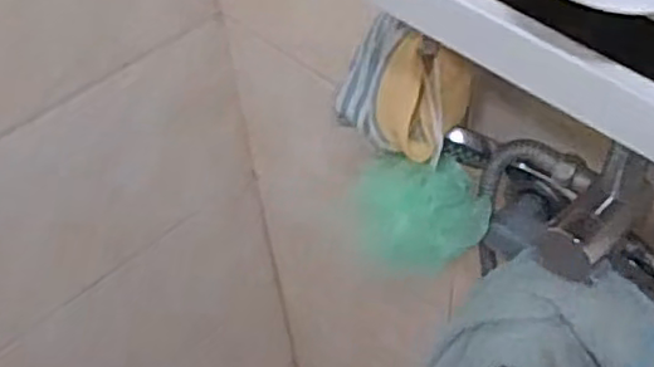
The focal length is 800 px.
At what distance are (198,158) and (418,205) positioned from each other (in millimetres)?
415

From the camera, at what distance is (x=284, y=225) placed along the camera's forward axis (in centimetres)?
101.6

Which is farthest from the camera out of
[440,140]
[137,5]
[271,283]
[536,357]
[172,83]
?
[271,283]

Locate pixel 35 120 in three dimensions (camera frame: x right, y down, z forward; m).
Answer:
(-0.248, -0.053, 0.739)

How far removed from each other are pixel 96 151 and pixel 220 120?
0.446 ft

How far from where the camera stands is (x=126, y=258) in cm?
91.8

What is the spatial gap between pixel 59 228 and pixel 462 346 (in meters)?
0.461

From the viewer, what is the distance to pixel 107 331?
968mm

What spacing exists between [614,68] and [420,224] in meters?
0.210

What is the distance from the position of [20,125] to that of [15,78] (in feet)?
0.137

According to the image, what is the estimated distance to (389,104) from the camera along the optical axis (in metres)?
0.506

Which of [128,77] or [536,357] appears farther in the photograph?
[128,77]

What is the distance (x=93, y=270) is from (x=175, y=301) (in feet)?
0.454

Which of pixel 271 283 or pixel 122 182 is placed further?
pixel 271 283

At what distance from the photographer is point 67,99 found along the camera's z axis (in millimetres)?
745

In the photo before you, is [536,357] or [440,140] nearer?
[536,357]

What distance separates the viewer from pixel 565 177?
0.485 metres

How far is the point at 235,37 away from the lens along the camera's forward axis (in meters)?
0.825

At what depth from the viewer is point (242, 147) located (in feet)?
3.015

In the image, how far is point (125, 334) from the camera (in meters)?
0.991

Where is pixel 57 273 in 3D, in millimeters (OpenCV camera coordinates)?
(-275, 95, 867)

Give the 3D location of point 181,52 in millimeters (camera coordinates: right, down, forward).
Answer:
(-136, -125, 805)

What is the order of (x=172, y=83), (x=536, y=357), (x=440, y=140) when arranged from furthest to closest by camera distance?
(x=172, y=83) > (x=440, y=140) > (x=536, y=357)
